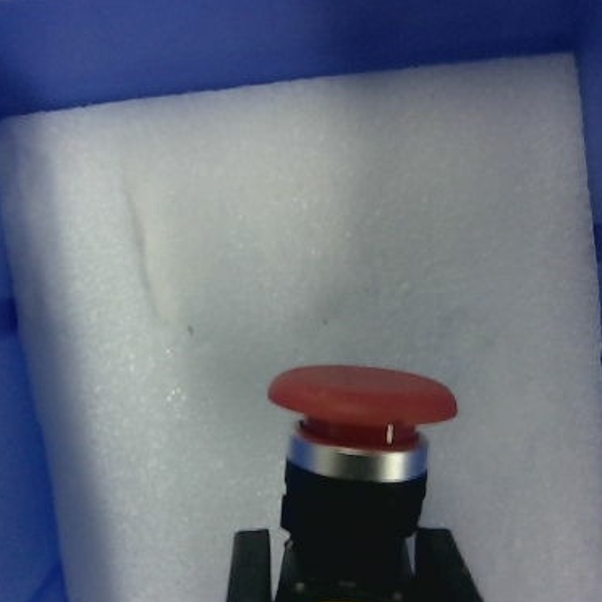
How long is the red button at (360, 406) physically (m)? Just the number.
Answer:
0.03
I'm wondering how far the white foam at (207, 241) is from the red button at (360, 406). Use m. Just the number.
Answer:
0.10
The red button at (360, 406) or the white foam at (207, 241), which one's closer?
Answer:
red button
